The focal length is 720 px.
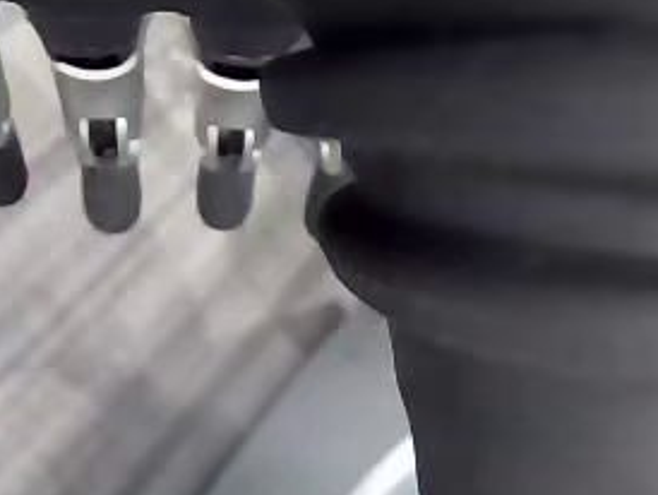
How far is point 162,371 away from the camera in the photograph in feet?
2.113

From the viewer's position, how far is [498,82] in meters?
0.057

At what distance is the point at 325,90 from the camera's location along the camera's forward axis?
6.9 centimetres

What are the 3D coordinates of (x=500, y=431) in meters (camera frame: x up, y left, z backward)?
(-0.019, -0.017, -0.077)

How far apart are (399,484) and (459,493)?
0.432 meters

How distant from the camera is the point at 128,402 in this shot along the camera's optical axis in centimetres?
61.8

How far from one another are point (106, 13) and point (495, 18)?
73 mm

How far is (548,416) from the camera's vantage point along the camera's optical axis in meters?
0.073

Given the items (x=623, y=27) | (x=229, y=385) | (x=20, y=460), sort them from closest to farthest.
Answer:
(x=623, y=27)
(x=20, y=460)
(x=229, y=385)

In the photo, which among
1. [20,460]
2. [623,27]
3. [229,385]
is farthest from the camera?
[229,385]

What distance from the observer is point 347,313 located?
0.794 meters

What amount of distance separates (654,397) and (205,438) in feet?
2.096

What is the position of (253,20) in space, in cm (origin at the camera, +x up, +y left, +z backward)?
(3.5, 1.3, -12.1)

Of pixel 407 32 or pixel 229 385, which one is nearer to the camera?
pixel 407 32

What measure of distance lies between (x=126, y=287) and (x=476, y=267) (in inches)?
23.51

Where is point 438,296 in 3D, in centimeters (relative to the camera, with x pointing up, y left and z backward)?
(-0.5, -0.9, -6.8)

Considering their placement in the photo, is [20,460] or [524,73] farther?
[20,460]

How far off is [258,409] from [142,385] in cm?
13.2

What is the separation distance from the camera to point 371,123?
66 millimetres

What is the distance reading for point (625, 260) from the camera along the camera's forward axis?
2.41 inches

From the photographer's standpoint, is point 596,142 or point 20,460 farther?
point 20,460

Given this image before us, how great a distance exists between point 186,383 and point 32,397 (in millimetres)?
149

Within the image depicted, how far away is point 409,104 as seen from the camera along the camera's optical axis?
62 millimetres
